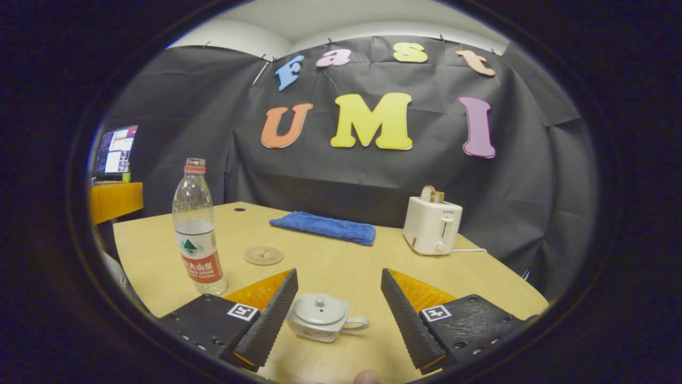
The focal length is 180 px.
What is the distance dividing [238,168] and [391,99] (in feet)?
3.135

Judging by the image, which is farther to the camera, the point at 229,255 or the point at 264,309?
the point at 229,255

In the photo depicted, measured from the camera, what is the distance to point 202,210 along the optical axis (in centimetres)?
15.6

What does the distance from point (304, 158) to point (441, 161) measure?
23.75 inches

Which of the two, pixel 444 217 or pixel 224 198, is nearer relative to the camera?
pixel 444 217

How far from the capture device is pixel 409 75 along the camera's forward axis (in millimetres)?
573

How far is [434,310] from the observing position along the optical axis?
6.2 centimetres

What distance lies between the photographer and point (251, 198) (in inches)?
34.87

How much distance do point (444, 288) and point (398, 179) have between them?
0.484 meters

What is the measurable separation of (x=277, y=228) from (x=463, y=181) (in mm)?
718

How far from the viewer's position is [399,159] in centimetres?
62.9

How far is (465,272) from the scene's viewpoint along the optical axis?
11.38 inches

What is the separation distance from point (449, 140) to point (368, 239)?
1.688 feet

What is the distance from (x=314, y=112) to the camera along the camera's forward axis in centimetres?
76.5

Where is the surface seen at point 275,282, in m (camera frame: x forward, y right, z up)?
(0.113, -0.055, -0.079)

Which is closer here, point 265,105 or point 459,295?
point 459,295

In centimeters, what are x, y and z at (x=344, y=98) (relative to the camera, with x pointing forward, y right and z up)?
(70.5, 1.1, 55.1)

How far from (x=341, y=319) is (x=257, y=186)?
0.898 meters

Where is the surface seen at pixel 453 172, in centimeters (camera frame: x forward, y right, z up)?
(54.1, 42.1, 10.5)

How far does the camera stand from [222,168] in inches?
33.91

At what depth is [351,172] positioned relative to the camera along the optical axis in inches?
27.68

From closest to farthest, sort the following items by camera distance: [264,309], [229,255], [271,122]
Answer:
[264,309] → [229,255] → [271,122]

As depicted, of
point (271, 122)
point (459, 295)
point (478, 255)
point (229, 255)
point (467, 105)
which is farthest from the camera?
point (271, 122)
